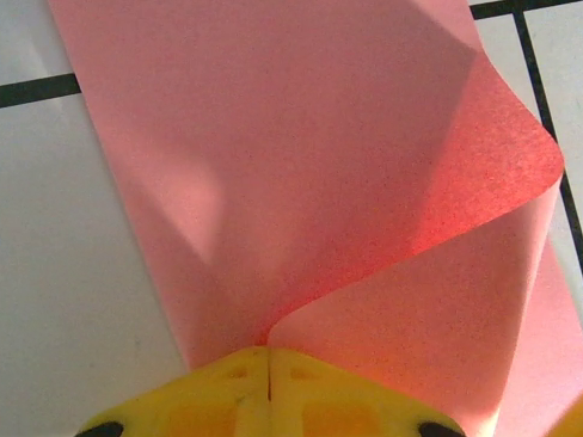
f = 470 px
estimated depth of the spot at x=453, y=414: 112 mm
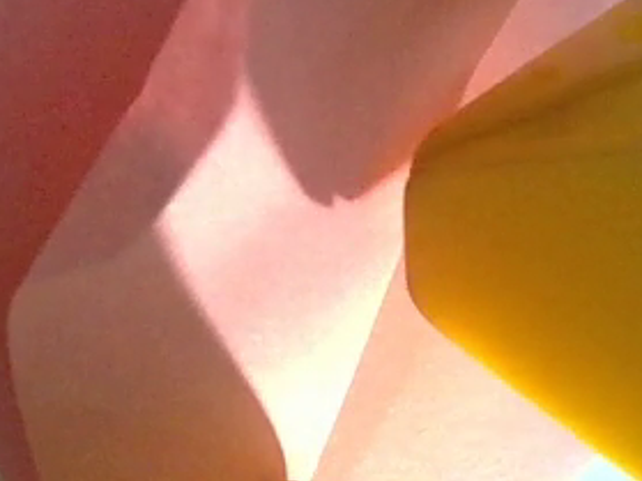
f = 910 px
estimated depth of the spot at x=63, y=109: 75 mm
